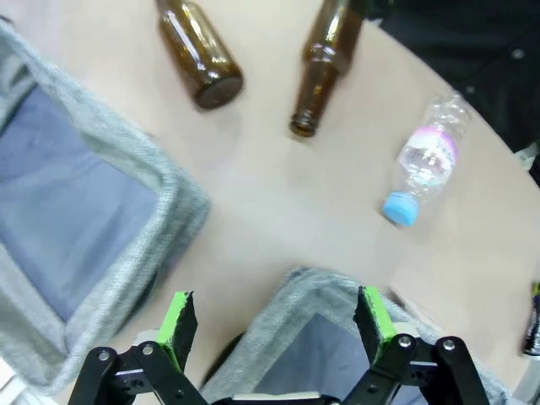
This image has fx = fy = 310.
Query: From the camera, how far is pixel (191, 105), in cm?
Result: about 28.9 cm
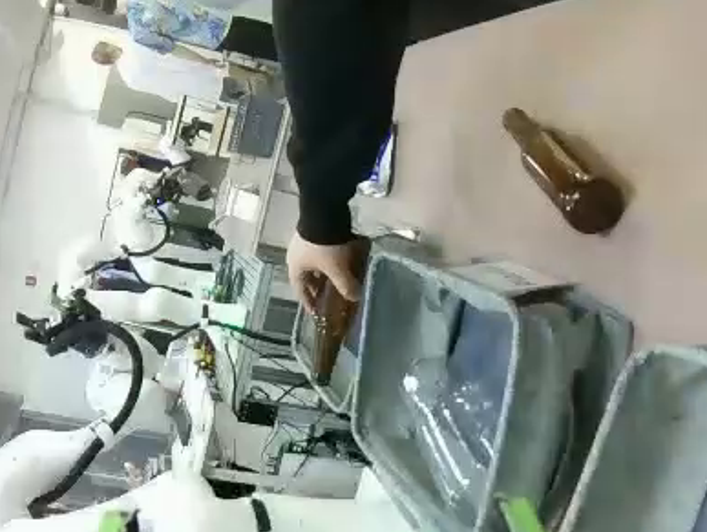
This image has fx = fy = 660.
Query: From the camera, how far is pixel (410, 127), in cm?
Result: about 101.2 cm
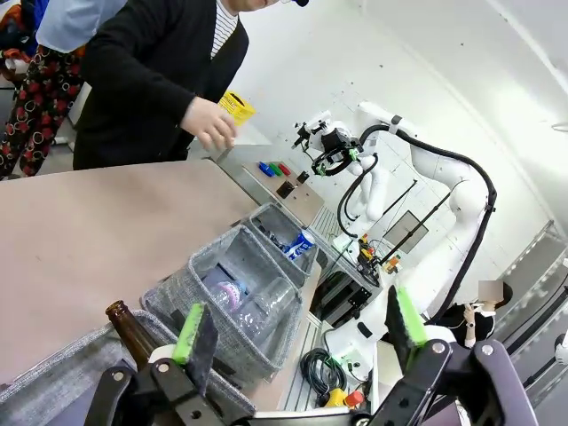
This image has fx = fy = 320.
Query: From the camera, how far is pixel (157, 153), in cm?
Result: about 88.2 cm
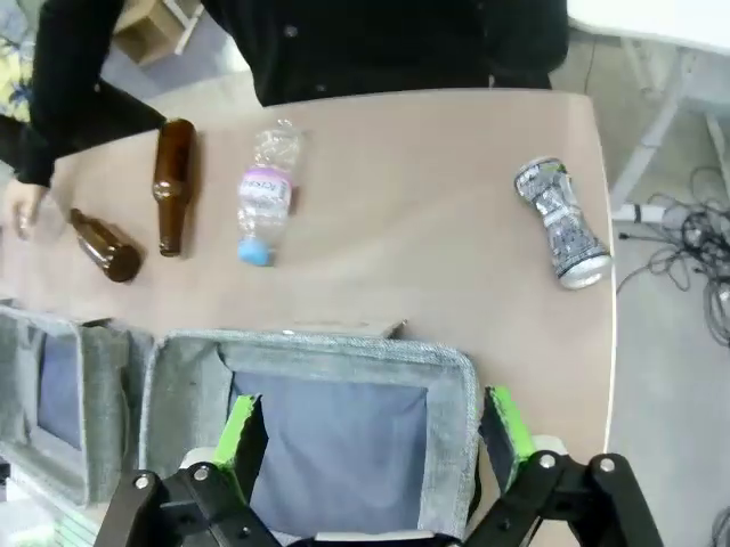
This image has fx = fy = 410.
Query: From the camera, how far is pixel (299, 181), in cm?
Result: about 45.4 cm
